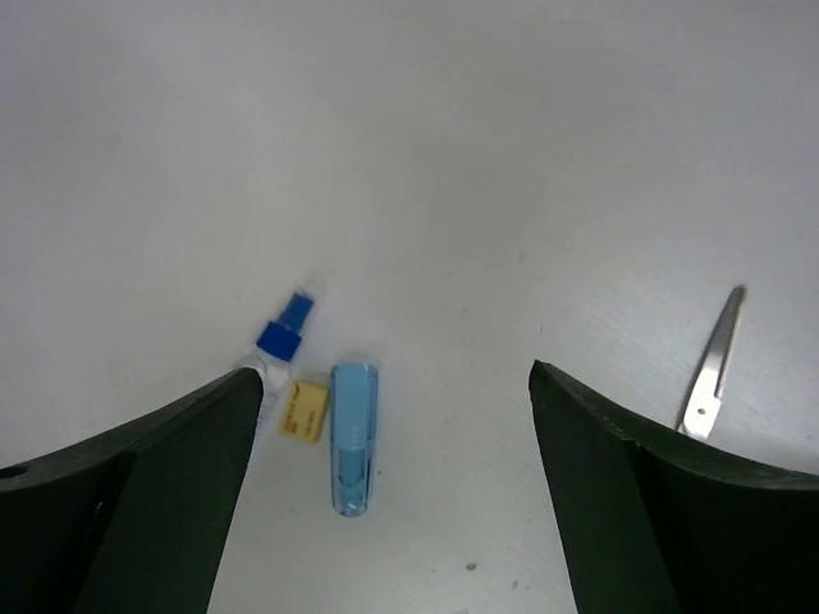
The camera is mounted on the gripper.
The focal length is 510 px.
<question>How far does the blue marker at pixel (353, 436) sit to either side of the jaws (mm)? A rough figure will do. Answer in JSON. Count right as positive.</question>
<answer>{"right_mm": -27}</answer>
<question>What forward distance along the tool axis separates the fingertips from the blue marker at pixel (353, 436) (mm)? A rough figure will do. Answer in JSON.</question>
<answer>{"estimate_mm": 46}</answer>
